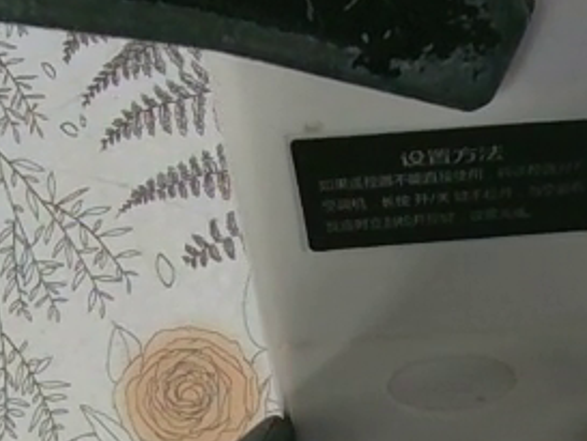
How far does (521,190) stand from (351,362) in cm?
3.6

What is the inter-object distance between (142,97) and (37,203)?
41 millimetres

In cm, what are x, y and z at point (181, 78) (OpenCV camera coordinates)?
(-2.8, -3.7, 26.5)

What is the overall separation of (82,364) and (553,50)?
19.9 cm

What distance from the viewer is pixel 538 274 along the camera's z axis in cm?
11.7

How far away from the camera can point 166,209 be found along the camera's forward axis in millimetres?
264

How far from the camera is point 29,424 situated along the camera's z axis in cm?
27.1

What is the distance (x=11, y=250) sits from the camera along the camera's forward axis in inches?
10.76

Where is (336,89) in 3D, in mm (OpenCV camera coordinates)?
(5, -14, 103)

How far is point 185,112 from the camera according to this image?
0.866 feet

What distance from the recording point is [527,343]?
12.5 cm

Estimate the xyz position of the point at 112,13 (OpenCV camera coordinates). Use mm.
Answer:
(-15, -17, 84)

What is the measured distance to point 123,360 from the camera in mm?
266

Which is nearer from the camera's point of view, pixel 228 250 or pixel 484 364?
pixel 484 364

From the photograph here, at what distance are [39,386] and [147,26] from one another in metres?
0.204

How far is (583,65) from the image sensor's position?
99 millimetres

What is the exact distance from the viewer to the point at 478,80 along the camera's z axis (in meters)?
0.093

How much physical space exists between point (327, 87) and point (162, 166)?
0.547 ft

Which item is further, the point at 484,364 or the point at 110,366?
the point at 110,366

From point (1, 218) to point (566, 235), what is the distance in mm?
197
